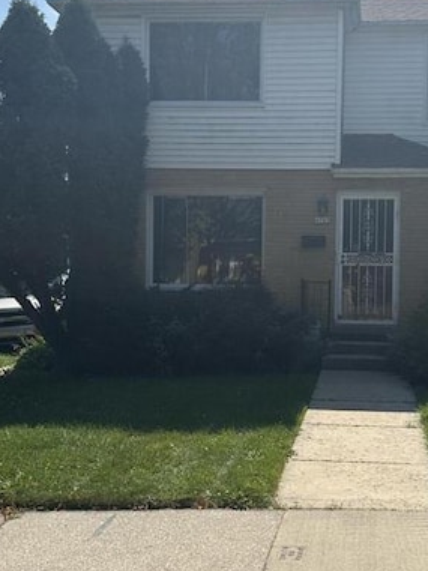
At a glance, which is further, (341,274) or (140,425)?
(341,274)

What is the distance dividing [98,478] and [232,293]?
6.13 metres

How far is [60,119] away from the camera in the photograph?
1171 cm

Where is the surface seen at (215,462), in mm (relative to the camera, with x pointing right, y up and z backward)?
(16, -1454, -7280)

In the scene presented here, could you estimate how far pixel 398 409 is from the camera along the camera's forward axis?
31.7 feet

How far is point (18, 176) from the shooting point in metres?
11.3

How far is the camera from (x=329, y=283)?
14034 mm

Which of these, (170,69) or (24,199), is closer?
(24,199)

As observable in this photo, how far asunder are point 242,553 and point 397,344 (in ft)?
23.6

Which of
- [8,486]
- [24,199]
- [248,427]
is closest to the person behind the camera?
[8,486]

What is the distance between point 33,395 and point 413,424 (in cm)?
450

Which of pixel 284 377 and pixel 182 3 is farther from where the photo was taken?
pixel 182 3

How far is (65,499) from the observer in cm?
642

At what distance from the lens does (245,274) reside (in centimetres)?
1447

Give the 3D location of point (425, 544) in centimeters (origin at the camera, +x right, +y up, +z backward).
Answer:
(130, -159, -531)

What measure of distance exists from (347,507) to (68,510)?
197 centimetres

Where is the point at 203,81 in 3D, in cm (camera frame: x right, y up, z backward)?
(-16, 331, -1455)

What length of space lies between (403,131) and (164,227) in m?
4.46

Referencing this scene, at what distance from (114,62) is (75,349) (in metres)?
4.48

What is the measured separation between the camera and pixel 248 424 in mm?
8737

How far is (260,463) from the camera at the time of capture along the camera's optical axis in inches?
283

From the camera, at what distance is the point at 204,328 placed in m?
11.9

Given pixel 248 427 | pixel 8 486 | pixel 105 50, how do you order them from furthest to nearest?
1. pixel 105 50
2. pixel 248 427
3. pixel 8 486
